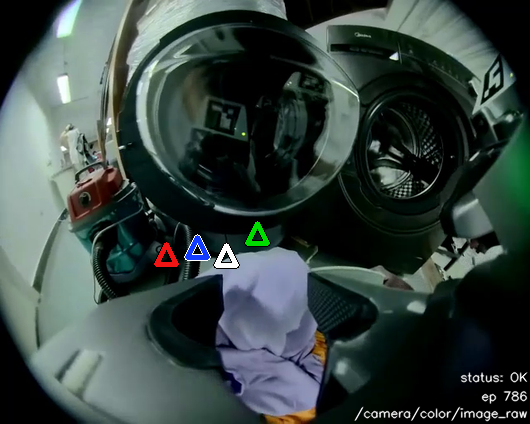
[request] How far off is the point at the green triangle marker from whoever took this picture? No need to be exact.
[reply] 16 inches
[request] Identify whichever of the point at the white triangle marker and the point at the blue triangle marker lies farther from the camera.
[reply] the point at the white triangle marker
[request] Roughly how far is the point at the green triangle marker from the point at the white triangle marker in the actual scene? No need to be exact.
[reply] 6 inches
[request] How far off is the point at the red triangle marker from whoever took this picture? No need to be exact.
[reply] 16 inches
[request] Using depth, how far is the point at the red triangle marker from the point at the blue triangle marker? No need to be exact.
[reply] 10 inches
